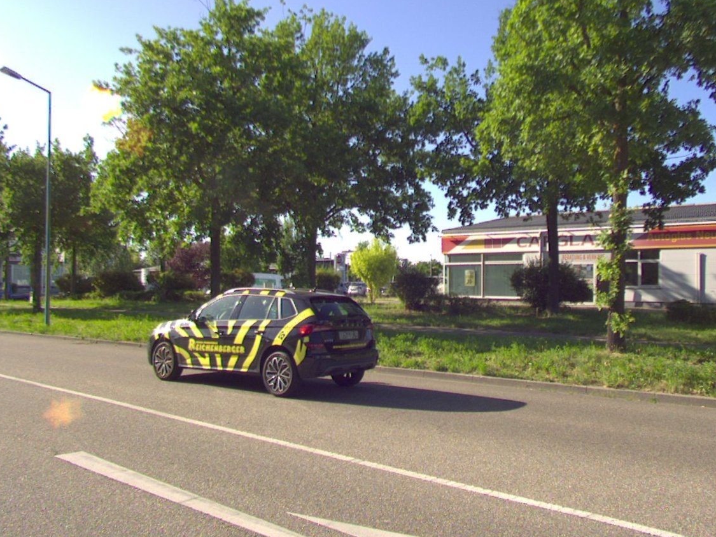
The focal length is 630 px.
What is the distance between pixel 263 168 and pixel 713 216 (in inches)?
840

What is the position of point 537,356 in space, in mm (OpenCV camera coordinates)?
(3385, 1615, 11862)

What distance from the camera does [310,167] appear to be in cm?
1814

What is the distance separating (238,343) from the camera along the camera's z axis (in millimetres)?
9614

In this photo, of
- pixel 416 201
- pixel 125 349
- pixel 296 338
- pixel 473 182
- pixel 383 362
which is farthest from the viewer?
pixel 416 201

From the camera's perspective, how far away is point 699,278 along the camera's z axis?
2840 cm

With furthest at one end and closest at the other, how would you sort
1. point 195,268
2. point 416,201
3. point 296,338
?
point 195,268
point 416,201
point 296,338

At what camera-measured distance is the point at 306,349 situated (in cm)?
869

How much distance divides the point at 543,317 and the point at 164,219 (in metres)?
13.6

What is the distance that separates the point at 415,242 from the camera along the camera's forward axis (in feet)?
96.0

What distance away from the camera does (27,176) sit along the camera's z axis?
2680 cm

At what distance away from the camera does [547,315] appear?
21472mm

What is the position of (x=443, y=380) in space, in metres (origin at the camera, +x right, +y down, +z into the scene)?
(1.55, 1.95, 11.39)

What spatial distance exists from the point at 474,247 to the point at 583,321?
1590 cm

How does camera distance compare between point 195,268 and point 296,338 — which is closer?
point 296,338

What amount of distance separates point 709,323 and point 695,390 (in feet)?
35.5

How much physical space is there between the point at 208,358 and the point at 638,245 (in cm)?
782

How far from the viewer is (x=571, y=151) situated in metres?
13.8

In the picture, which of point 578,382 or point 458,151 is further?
point 458,151

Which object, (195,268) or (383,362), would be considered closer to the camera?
(383,362)

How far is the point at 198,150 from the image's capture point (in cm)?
1693

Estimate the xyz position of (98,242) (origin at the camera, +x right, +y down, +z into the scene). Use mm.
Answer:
(-19681, -1948, 48745)

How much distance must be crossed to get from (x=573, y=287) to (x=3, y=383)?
57.8 feet
